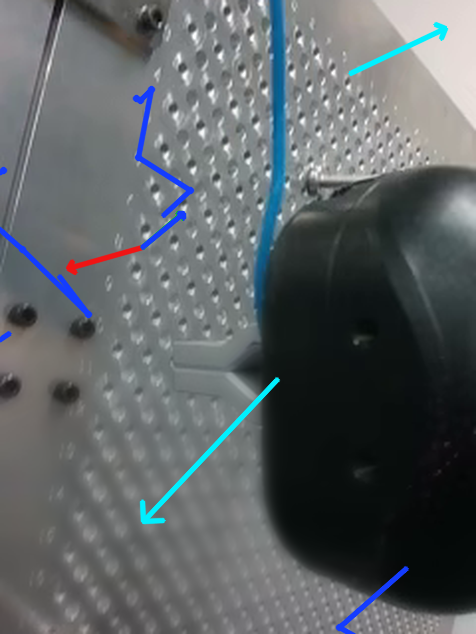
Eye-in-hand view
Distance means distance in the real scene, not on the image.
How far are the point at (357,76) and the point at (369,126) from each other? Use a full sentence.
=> Measured in 3D, the distance from the point at (357,76) to the point at (369,126) is 3.7 centimetres.
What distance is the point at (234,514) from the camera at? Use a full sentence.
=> From the lens, the point at (234,514) is about 38.7 centimetres away.
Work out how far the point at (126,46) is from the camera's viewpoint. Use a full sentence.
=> The distance from the camera to the point at (126,46) is 26.9 centimetres.
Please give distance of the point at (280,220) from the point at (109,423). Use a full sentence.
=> A string stretched from the point at (280,220) to the point at (109,423) would measure 16.2 centimetres.
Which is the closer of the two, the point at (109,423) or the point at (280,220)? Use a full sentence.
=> Depth-wise, of the point at (109,423) and the point at (280,220), the nearer is the point at (109,423).
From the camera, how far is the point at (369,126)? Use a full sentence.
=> Along the camera's viewing axis, the point at (369,126) is 43.5 centimetres out.
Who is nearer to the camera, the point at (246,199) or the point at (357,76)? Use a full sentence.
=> For the point at (246,199) versus the point at (357,76), closer to the camera is the point at (246,199).
